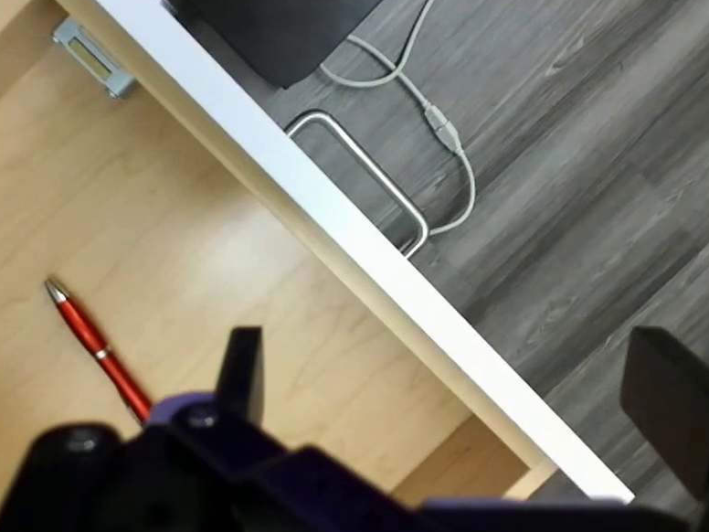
Guess how far the metal handle at pixel (367, 163) is from the lens. Report lengths in mm. Answer: 1103
How far apart are the spot at (573, 282) and the spot at (534, 128) in real space, point to point? Report lengths in mm. Answer: 284
how far is the red pen at pixel (100, 348) from the metal handle at pixel (367, 163) in real life
Report lengths in mm. Answer: 766
How far apart, point to point, are the spot at (577, 16) and the spot at (605, 102)? Report lengths in mm. Answer: 149
